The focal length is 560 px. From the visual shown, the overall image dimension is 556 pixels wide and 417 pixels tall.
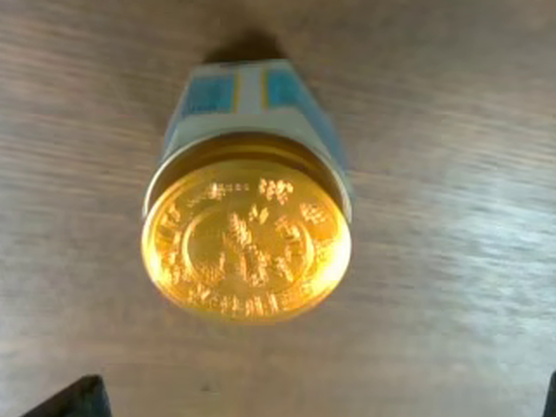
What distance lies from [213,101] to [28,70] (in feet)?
0.161

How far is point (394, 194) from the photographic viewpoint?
0.514 ft

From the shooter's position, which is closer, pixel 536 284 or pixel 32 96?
pixel 32 96

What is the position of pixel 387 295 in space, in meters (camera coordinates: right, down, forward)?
(0.035, 0.028, 0.179)

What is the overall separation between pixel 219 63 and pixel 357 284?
0.082 metres

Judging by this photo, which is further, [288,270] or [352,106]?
[352,106]

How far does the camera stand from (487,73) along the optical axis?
0.450 ft

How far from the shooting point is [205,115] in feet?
0.359

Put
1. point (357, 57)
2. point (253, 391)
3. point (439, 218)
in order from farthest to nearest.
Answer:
1. point (253, 391)
2. point (439, 218)
3. point (357, 57)

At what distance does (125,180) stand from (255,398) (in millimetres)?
98

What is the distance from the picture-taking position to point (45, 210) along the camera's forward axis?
0.156 m

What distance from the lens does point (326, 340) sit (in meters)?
0.189

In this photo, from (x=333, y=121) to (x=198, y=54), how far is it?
1.45 inches

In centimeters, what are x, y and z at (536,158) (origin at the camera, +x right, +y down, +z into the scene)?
(7.2, -1.4, 15.1)

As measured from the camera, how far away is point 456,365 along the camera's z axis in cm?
20.1

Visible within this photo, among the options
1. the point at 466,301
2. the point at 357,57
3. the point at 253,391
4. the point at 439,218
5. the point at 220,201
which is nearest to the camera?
the point at 220,201

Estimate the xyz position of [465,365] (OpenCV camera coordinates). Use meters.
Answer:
(0.069, 0.058, 0.201)

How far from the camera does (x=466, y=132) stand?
146 millimetres

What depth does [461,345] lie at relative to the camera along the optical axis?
19.4cm

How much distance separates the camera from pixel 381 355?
195 mm

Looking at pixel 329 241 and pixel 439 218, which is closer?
pixel 329 241

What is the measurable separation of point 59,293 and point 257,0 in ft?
0.340

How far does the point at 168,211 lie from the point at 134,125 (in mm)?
53
